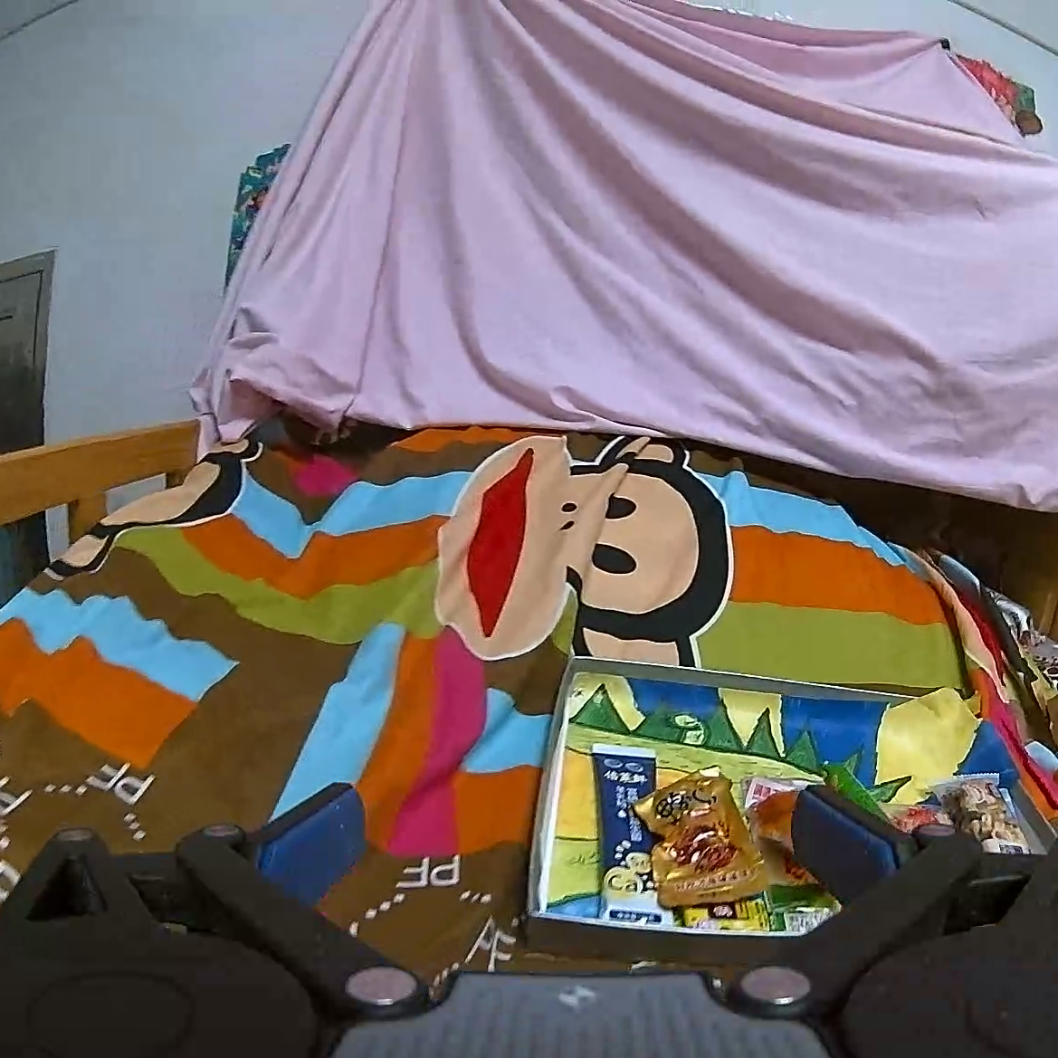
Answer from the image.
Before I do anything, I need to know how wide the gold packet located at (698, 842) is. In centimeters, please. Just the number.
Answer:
5.8
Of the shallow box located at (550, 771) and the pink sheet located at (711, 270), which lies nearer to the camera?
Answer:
shallow box
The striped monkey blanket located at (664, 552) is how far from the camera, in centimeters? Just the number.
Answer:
60.3
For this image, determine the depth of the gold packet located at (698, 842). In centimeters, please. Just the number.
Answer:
36.0
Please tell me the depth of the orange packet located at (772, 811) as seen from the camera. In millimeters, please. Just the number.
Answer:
390
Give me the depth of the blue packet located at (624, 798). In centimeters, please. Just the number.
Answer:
40.9
